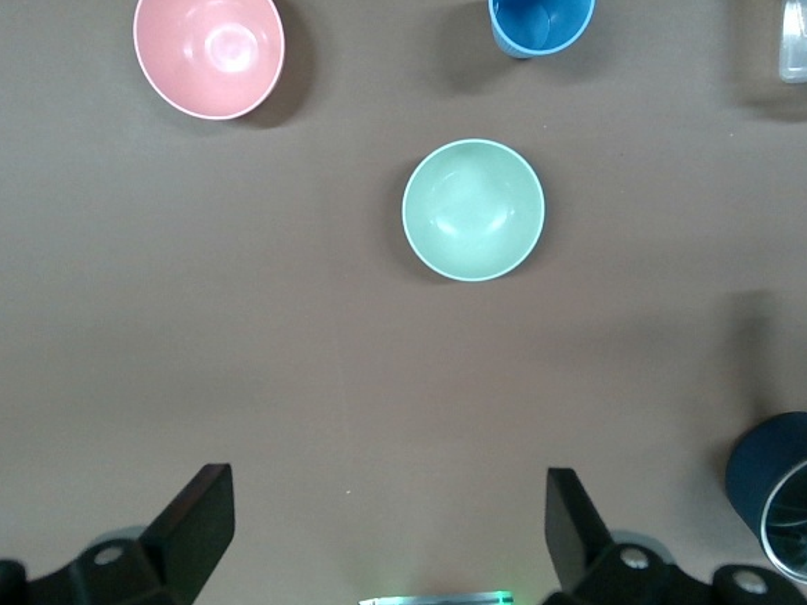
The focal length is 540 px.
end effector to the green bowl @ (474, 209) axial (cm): 41
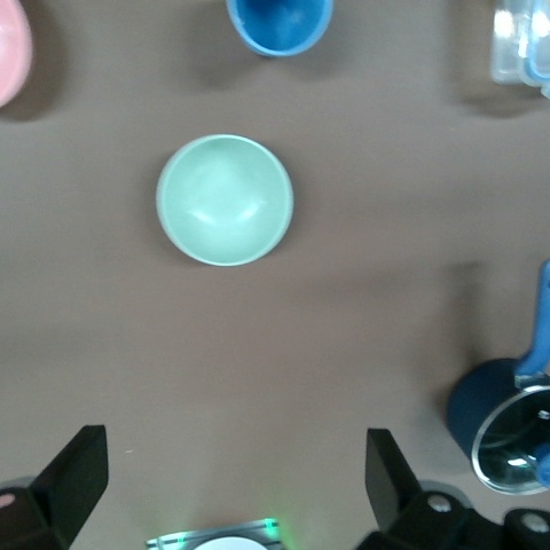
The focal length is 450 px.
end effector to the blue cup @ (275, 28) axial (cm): 33
